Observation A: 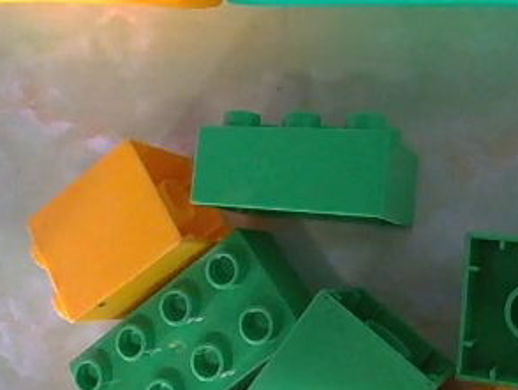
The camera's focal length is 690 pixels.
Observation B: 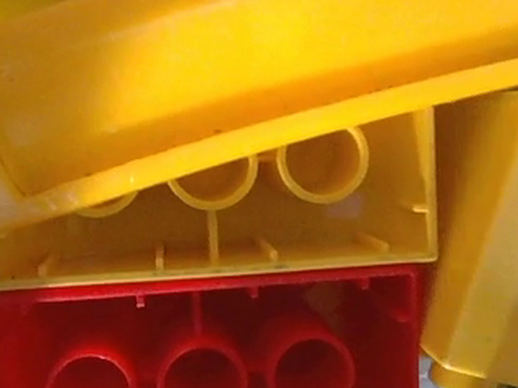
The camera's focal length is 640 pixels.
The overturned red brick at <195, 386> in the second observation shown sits 9.7cm from the camera.
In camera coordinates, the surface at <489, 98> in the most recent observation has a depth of 9.1cm.
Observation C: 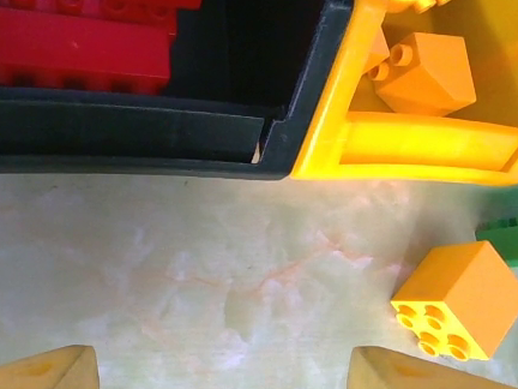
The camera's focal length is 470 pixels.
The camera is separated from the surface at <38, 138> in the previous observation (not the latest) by 6.9cm.
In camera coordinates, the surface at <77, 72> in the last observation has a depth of 14.9cm.
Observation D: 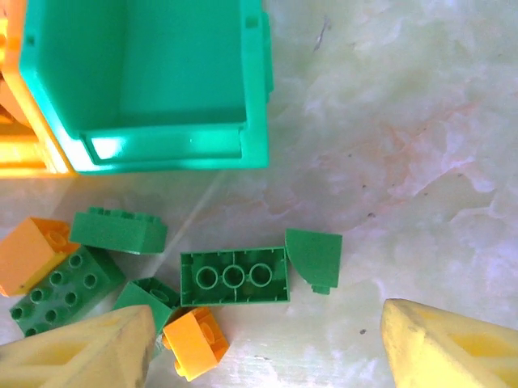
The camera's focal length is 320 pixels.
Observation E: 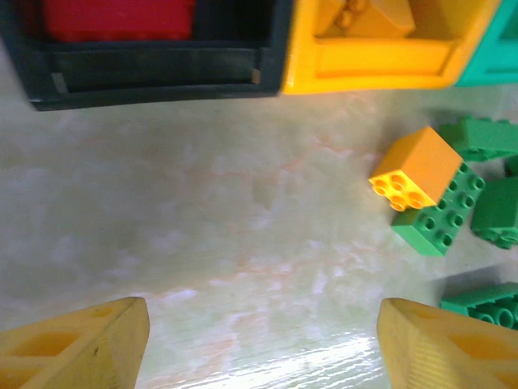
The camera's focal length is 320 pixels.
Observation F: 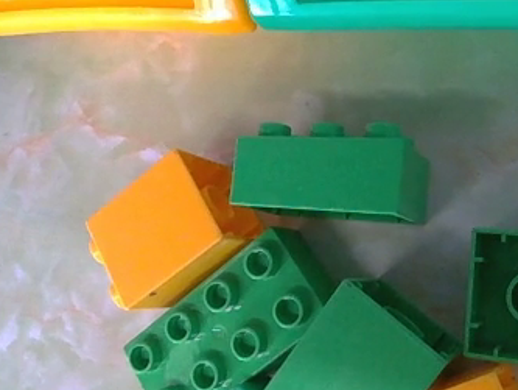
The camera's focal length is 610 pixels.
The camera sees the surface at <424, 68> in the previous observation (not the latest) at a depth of 19.3cm.
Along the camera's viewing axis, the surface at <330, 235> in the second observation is 9.8cm out.
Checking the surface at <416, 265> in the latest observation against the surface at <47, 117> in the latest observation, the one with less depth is the surface at <416, 265> in the latest observation.
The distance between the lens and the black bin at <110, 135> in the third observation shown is 14.5cm.
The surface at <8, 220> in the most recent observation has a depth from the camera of 25.1cm.
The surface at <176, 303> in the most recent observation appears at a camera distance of 19.3cm.
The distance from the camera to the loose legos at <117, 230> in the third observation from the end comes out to 18.7cm.
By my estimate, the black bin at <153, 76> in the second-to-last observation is 14.9cm from the camera.
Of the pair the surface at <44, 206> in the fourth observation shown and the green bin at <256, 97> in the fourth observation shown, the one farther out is the surface at <44, 206> in the fourth observation shown.
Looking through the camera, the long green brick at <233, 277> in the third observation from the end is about 18.9cm away.
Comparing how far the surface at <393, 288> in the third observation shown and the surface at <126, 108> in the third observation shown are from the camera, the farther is the surface at <393, 288> in the third observation shown.
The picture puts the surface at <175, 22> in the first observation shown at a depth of 21.3cm.
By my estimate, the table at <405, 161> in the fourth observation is 20.6cm from the camera.
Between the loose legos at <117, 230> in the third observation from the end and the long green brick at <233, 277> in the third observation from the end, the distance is 7.5cm.
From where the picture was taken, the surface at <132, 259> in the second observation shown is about 9.3cm away.
